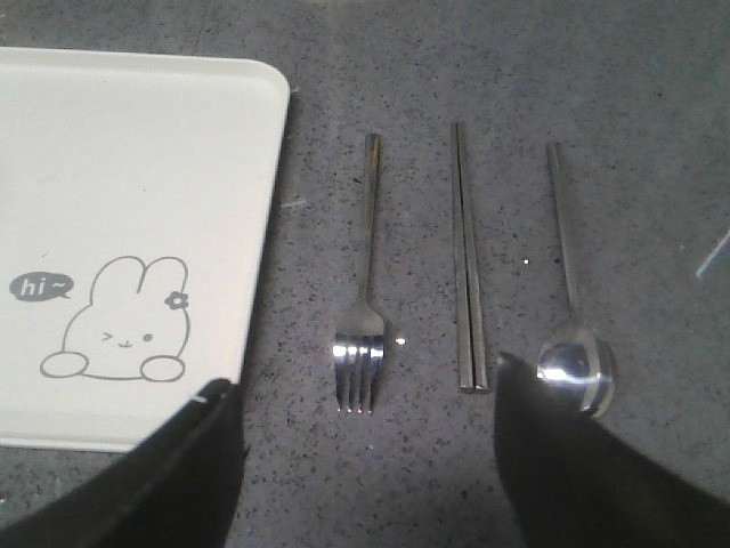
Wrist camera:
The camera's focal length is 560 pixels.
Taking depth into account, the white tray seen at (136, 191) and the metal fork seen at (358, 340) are 16.3 centimetres apart.
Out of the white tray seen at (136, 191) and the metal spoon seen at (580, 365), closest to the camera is the metal spoon.
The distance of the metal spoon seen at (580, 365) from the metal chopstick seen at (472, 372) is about 5.3 centimetres.
